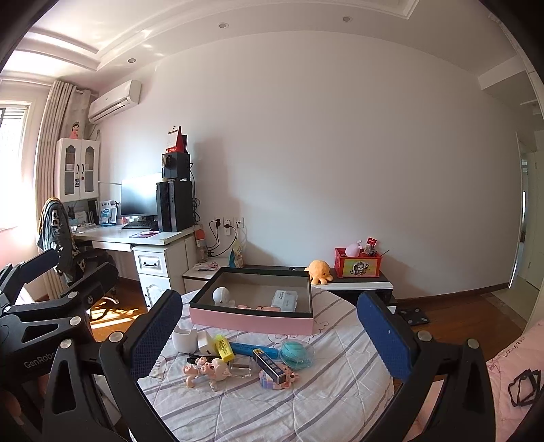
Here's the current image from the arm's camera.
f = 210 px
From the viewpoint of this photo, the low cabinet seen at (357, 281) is 53.1 inches away.
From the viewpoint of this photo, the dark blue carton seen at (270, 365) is 11.3 inches away.
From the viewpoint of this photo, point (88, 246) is 53.1 inches away.
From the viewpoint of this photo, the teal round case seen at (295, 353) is 12.8 inches away.
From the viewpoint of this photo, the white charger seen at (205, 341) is 13.5 inches away.
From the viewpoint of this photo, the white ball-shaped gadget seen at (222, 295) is 18.7 inches away.
